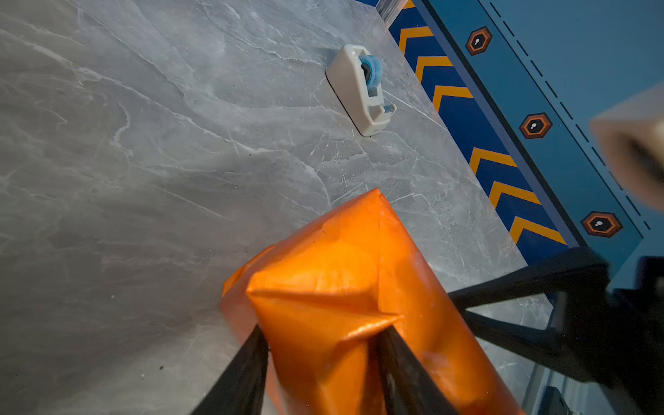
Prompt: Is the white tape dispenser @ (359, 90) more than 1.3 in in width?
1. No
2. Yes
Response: 2

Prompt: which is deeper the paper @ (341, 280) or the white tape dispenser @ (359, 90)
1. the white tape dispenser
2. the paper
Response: 1

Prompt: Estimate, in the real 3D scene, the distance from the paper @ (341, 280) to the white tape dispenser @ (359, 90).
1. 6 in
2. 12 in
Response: 2

